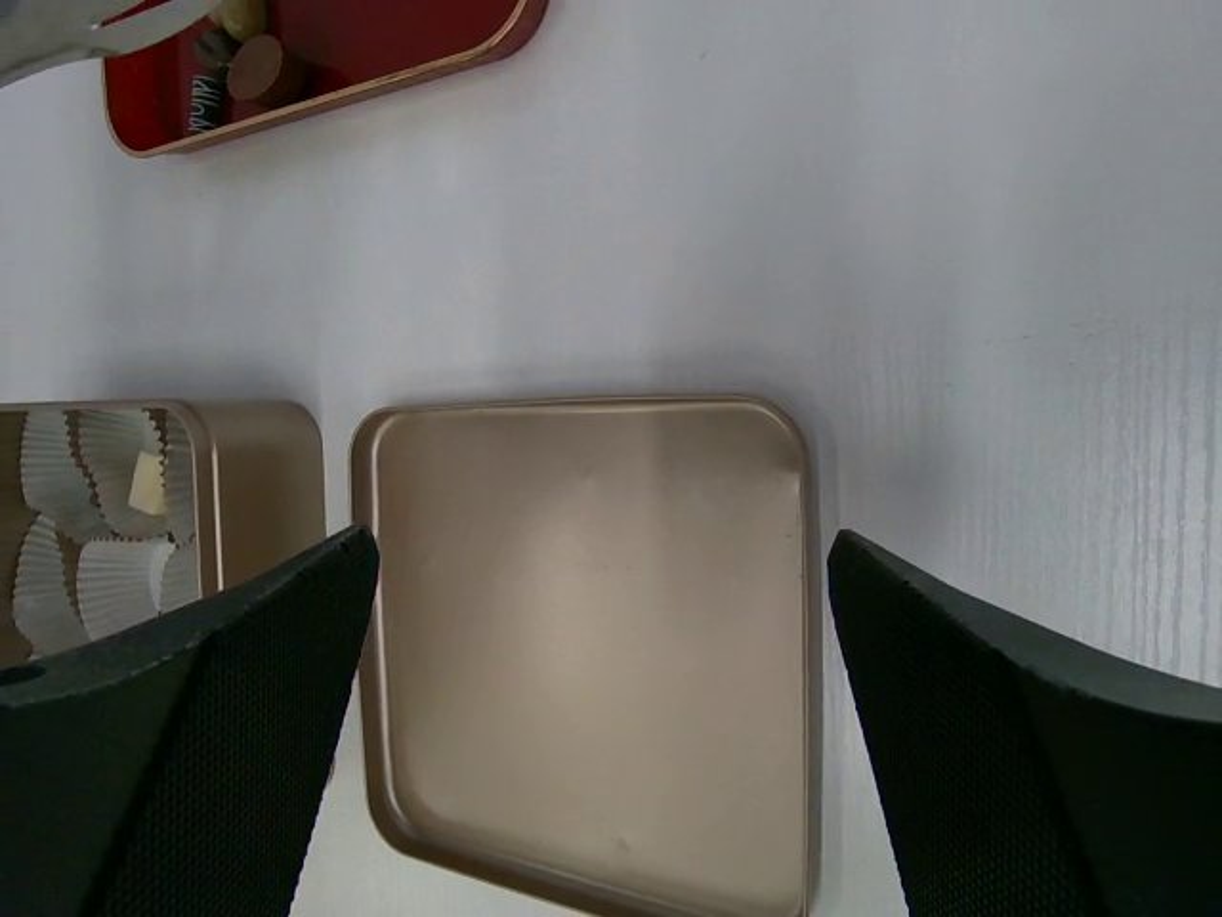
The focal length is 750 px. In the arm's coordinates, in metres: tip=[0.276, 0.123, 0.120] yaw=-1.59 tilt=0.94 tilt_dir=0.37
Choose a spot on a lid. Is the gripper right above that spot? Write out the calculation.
Lid: at (587, 682)
Going straight down, the gripper lands at: (753, 506)
Gap right in the image ~ -0.063 m
Gap up in the image ~ -0.068 m
Image right, in the arm's axes = (cos(yaw), sin(yaw)) = (cos(-1.59), sin(-1.59)) = (-0.019, -1.000)
Image up, in the arm's axes = (-sin(yaw), cos(yaw)) = (1.000, -0.019)
Move = gap right * image right + gap up * image up = -0.063 * (-0.019, -1.000) + (-0.068) * (1.000, -0.019) = (-0.067, 0.064) m
New position = tip + move = (0.276, 0.123) + (-0.067, 0.064) = (0.209, 0.187) m
Distance to move = sqrt((-0.067)**2 + 0.064**2) = 0.093 m
Lined up (within 0.02 m)? 0.093 >= 0.02, so no
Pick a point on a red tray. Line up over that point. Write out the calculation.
Red tray: at (384, 46)
Going straight down, the gripper lands at: (753, 506)
Gap right in the image ~ -0.149 m
Gap up in the image ~ 0.177 m
Image right, in the arm's axes = (cos(yaw), sin(yaw)) = (cos(-1.59), sin(-1.59)) = (-0.019, -1.000)
Image up, in the arm's axes = (-sin(yaw), cos(yaw)) = (1.000, -0.019)
Move = gap right * image right + gap up * image up = -0.149 * (-0.019, -1.000) + 0.177 * (1.000, -0.019) = (0.180, 0.146) m
New position = tip + move = (0.276, 0.123) + (0.180, 0.146) = (0.456, 0.269) m
Distance to move = sqrt(0.180**2 + 0.146**2) = 0.232 m
Already lined up (within 0.02 m)? 0.232 >= 0.02, so no
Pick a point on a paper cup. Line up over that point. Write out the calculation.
Paper cup: at (58, 491)
Going straight down, the gripper lands at: (753, 506)
Gap right in the image ~ -0.350 m
Gap up in the image ~ -0.008 m (measured parallel to the ground, though from here the point appears above the landing spot)
Image right, in the arm's axes = (cos(yaw), sin(yaw)) = (cos(-1.59), sin(-1.59)) = (-0.019, -1.000)
Image up, in the arm's axes = (-sin(yaw), cos(yaw)) = (1.000, -0.019)
Move = gap right * image right + gap up * image up = -0.350 * (-0.019, -1.000) + (-0.008) * (1.000, -0.019) = (-0.001, 0.350) m
New position = tip + move = (0.276, 0.123) + (-0.001, 0.350) = (0.275, 0.473) m
Distance to move = sqrt((-0.001)**2 + 0.350**2) = 0.350 m
Already lined up (within 0.02 m)? 0.350 >= 0.02, so no
